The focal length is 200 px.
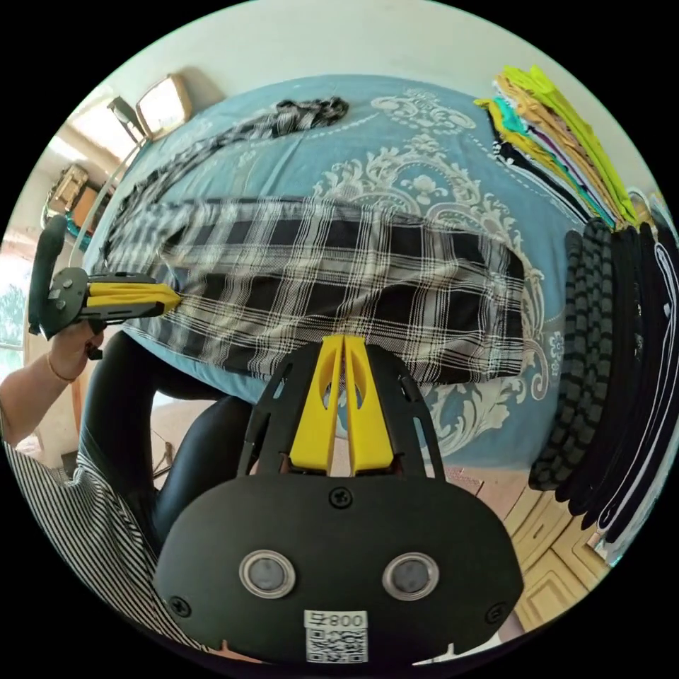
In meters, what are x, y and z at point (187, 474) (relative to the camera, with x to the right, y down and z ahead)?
(-0.199, 0.166, 0.179)

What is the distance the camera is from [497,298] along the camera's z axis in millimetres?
205

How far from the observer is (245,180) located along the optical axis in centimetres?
28.7

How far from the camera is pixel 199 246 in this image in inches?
11.04

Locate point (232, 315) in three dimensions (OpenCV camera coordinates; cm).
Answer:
(-15.3, -4.2, 25.3)

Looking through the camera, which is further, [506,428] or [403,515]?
[506,428]

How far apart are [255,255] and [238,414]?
9.11 inches

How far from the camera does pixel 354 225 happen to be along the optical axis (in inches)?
9.81

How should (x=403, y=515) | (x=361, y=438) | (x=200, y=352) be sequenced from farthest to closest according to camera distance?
(x=200, y=352), (x=361, y=438), (x=403, y=515)

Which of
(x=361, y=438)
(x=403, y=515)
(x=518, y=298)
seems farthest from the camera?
(x=518, y=298)

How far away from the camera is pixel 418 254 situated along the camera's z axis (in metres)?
0.234

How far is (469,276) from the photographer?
0.215 m

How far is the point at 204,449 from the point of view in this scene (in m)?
0.206

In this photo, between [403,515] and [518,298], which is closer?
[403,515]

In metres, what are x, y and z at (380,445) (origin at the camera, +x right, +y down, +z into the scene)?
(0.013, 0.035, 0.065)

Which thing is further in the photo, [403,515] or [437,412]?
[437,412]

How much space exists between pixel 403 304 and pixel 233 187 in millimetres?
398

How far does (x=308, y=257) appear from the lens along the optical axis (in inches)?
9.92

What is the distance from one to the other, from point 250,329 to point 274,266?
0.307ft

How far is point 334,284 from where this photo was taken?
0.242 metres

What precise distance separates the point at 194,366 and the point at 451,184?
1.659 ft

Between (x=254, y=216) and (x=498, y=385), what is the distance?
0.441 metres

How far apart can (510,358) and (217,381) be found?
398 mm
